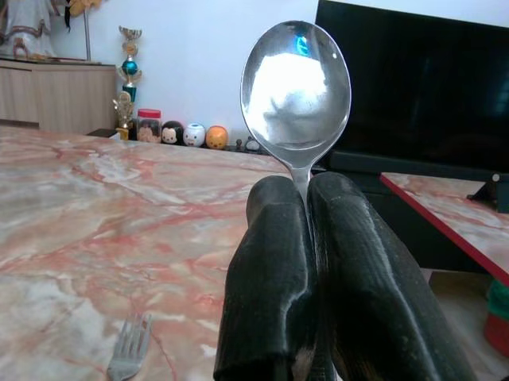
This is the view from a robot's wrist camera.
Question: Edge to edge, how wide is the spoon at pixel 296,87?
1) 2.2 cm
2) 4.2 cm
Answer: 2)

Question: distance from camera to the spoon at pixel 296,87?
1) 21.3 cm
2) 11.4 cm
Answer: 2)

